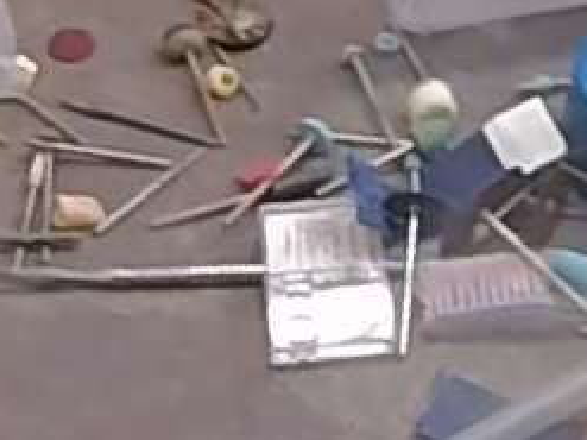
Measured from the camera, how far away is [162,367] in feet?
1.32

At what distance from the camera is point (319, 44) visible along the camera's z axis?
18.54 inches

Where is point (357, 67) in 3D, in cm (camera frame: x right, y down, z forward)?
(2.0, -4.7, 46.5)

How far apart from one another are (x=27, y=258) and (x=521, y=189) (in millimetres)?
138

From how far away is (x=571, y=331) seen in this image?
0.41 m

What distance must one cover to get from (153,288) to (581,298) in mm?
116

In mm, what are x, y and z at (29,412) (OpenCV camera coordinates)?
(-66, 48, 392)

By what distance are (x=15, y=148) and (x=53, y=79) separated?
0.03 metres

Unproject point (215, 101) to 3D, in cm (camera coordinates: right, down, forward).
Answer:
(-2.4, -3.6, 45.4)

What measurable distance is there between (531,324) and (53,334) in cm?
12.7

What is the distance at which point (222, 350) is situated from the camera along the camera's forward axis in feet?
1.32

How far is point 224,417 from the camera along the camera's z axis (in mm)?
392

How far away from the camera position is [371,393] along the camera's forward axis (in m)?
0.40

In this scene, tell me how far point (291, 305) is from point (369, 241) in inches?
1.14

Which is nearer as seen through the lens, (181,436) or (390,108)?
(181,436)

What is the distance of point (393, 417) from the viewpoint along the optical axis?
39.2cm

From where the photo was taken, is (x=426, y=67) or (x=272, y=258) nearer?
(x=272, y=258)

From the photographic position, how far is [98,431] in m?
0.39

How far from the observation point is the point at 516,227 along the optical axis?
420 millimetres

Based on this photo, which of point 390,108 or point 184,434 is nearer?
point 184,434

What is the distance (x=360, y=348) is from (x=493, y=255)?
4.5cm
